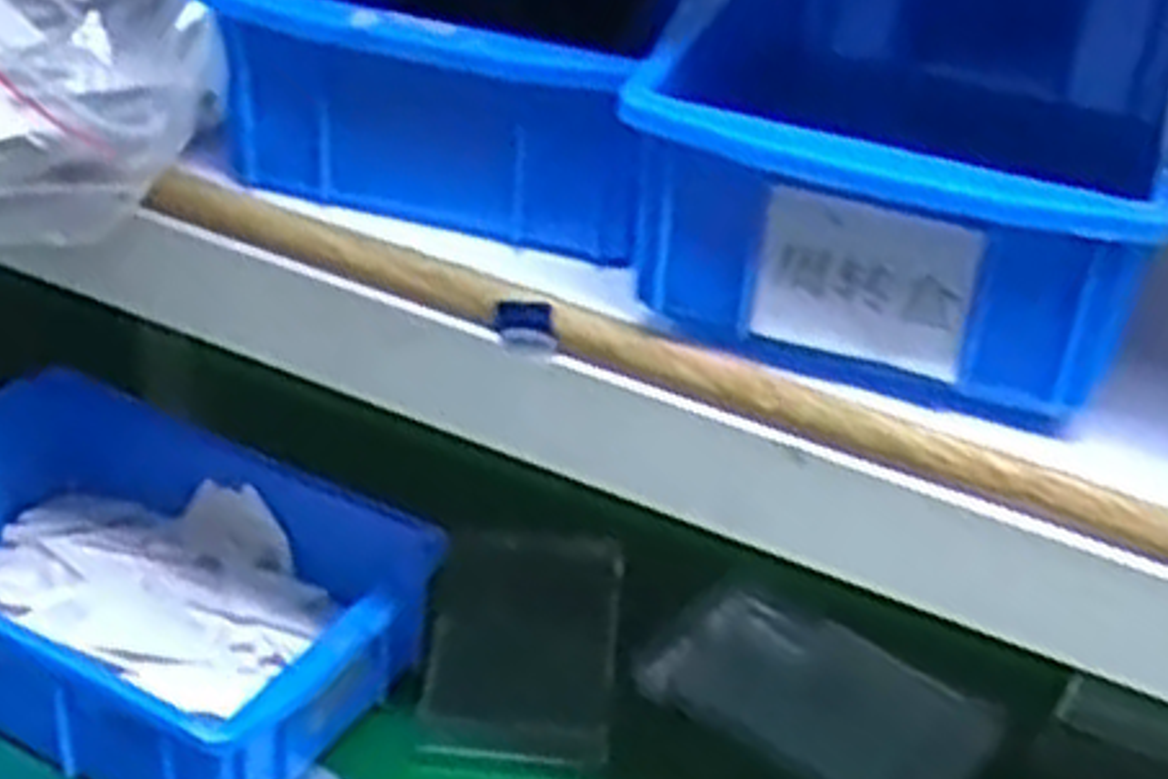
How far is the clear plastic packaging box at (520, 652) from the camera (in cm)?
67.4
